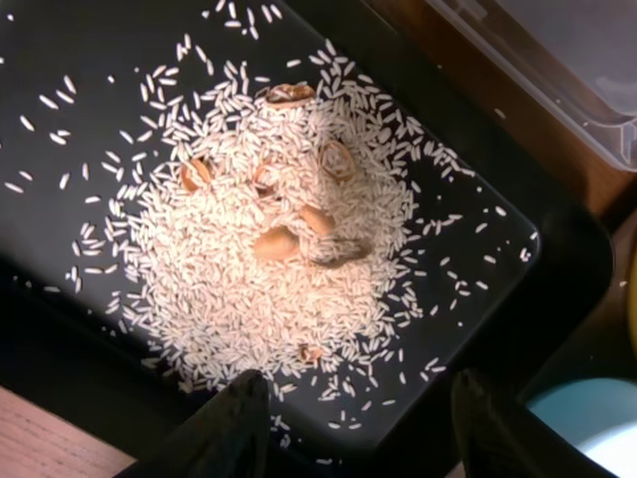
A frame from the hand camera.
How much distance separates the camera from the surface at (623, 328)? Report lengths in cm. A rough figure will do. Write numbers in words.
twenty-two centimetres
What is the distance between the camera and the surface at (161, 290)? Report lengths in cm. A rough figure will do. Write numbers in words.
twenty centimetres
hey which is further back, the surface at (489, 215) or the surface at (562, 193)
the surface at (489, 215)
